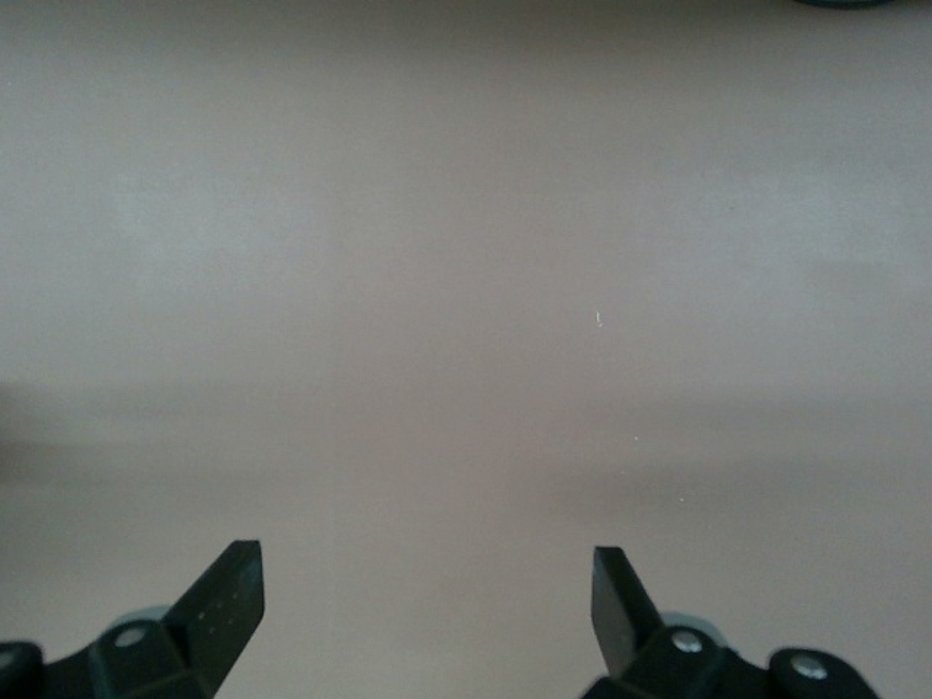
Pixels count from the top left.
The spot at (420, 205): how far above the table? Approximately 0.0 centimeters.
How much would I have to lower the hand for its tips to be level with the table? Approximately 38.7 centimeters.
